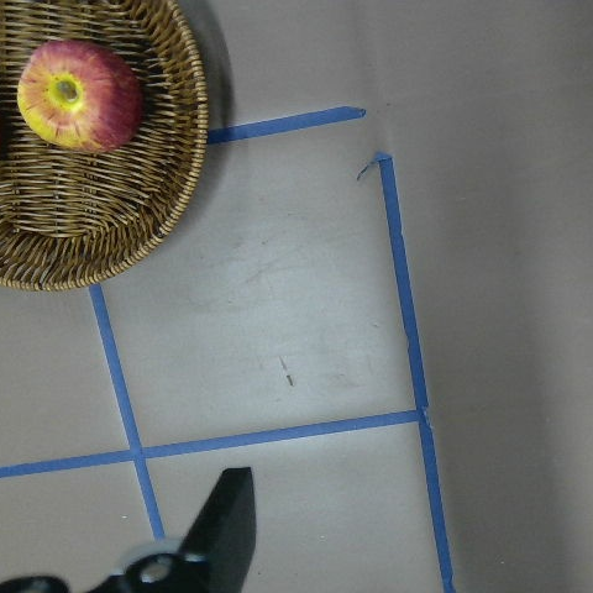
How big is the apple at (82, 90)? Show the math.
Real span: about 6.5 cm
Endpoints: (64, 147), (98, 45)
Span in the image = sqrt((98 - 64)^2 + (147 - 45)^2) = 108 px
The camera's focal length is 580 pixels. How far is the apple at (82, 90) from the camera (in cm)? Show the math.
Depth = focal length * real span / span in the image = 580 * 6.5 / 108 = 34.9 cm
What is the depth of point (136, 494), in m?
0.479
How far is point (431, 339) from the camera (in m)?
0.440
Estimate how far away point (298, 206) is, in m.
0.422
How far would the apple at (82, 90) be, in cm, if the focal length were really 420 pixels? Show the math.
Depth = focal length * real span / span in the image = 420 * 6.5 / 108 = 25.3 cm
